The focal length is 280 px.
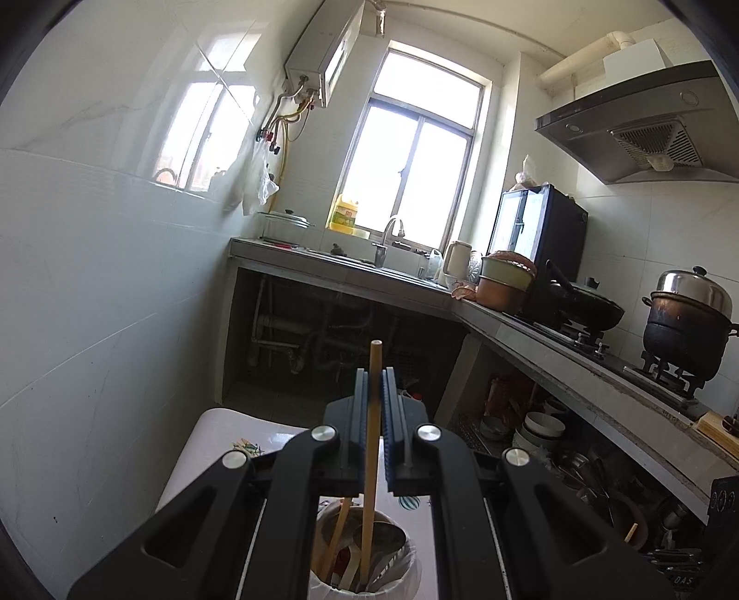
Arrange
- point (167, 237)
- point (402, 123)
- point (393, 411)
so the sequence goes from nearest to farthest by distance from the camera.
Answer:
point (393, 411)
point (167, 237)
point (402, 123)

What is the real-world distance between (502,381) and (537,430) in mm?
306

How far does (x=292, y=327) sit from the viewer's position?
156.8 centimetres

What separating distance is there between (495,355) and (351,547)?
3.142ft

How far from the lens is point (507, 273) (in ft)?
3.104

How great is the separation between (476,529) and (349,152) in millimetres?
1789

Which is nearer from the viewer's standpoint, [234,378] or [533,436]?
[533,436]

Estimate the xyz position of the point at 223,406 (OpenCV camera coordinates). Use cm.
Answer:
(-69.7, 45.4, 117.4)

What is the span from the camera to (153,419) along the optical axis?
57.6cm

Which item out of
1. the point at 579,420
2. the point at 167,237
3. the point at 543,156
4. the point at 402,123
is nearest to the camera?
the point at 167,237

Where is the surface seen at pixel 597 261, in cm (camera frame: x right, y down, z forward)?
(103.6, -22.8, 97.3)

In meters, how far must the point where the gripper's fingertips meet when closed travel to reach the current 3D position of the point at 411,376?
1.396

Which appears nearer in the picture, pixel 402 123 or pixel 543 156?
pixel 543 156

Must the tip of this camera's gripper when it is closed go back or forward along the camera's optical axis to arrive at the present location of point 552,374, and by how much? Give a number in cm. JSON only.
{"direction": "forward", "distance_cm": 42.3}

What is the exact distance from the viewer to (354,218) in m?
1.601

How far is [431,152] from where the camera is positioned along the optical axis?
1668mm

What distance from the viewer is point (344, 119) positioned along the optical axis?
1421 mm

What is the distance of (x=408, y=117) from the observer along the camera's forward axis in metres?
1.590

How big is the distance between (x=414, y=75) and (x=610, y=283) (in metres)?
1.828

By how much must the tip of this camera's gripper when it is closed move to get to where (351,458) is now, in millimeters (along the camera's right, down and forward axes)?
(-5, 7, -58)

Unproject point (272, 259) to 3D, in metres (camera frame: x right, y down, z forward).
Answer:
(-0.373, -0.197, 1.034)

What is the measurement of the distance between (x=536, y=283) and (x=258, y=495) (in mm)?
1185

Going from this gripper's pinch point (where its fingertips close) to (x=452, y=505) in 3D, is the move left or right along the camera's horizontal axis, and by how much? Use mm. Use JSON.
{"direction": "right", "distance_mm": 19}

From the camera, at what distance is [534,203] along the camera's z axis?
109.2 cm

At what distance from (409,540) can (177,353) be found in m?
0.817

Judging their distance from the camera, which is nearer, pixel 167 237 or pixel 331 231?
pixel 167 237

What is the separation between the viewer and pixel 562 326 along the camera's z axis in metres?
0.764
